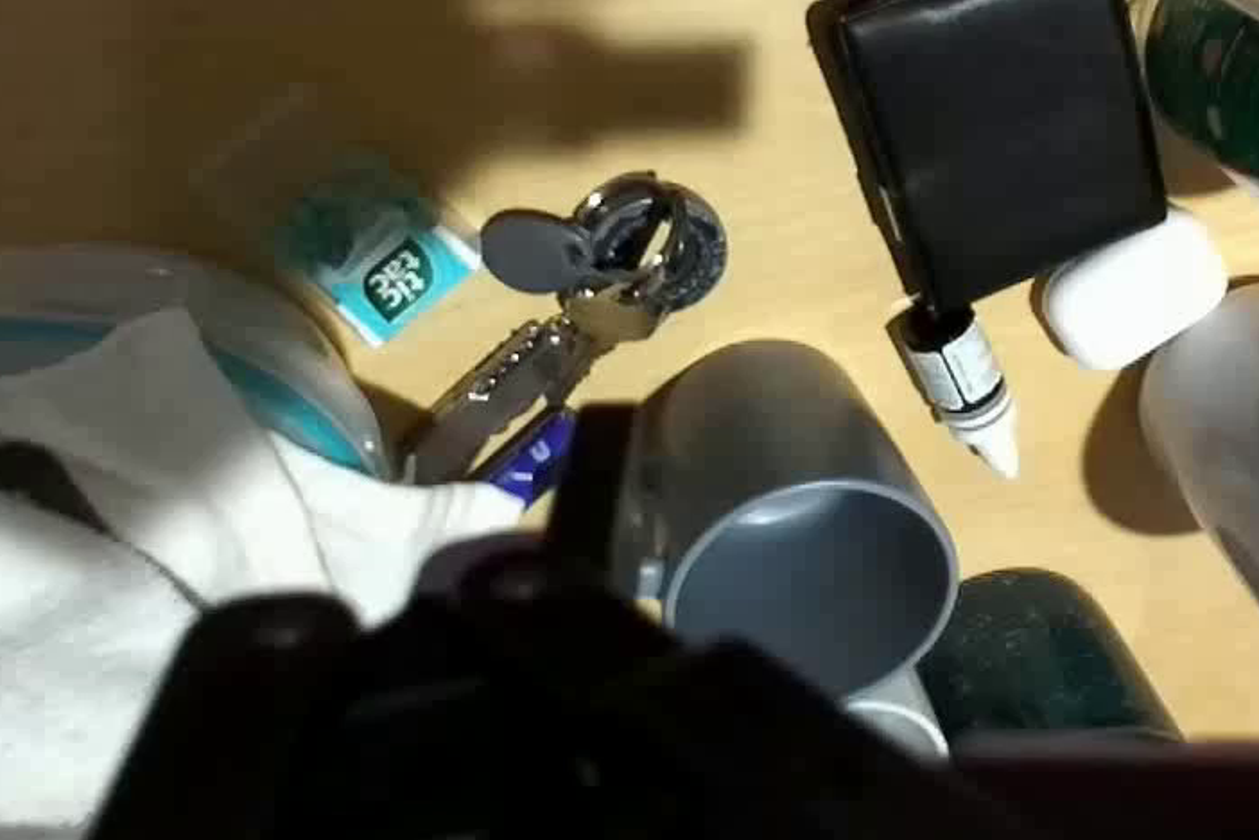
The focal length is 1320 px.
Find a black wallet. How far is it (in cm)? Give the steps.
Location: (976, 58)
Opposite edges: (858, 165), (1133, 48)
Apparent size = √((1133 - 858)² + (165 - 48)²) = 299 px
Real size ≈ 8.8 cm
Distance from the camera = focal length · real size / apparent size = 1320 · 8.8 / 299 = 38.8 cm
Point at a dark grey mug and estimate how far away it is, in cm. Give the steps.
Location: (784, 546)
Opposite edges: (669, 384), (869, 684)
Apparent size = √((869 - 669)² + (684 - 384)²) = 361 px
Real size ≈ 11.4 cm
Distance from the camera = focal length · real size / apparent size = 1320 · 11.4 / 361 = 41.7 cm
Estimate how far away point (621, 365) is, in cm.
43.8
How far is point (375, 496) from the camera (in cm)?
34.3
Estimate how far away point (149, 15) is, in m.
0.357
